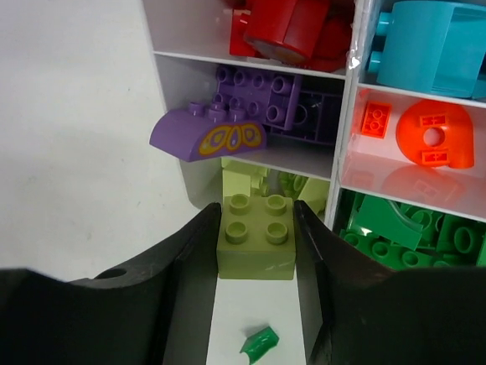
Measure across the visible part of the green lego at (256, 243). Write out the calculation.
Real size ≈ 3.4 cm
Edges: (256, 196), (256, 278)
Apparent size = 278 - 196 = 82 px
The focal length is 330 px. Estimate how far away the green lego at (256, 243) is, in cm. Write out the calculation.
Distance from the camera = focal length × real size / apparent size = 330 × 3.4 / 82 = 13.7 cm
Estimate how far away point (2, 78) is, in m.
0.345
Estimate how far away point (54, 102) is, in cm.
33.0
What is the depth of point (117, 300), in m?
0.047
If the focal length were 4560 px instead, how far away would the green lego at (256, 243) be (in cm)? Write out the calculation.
Distance from the camera = focal length × real size / apparent size = 4560 × 3.4 / 82 = 189.1 cm
